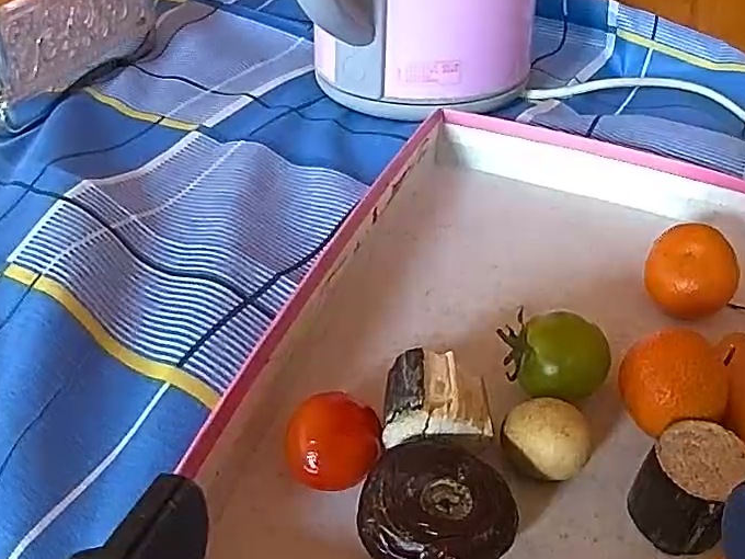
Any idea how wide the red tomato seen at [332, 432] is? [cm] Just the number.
2.7
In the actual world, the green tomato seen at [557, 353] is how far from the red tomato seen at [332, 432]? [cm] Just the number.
7.6
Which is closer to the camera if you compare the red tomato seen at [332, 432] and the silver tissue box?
red tomato
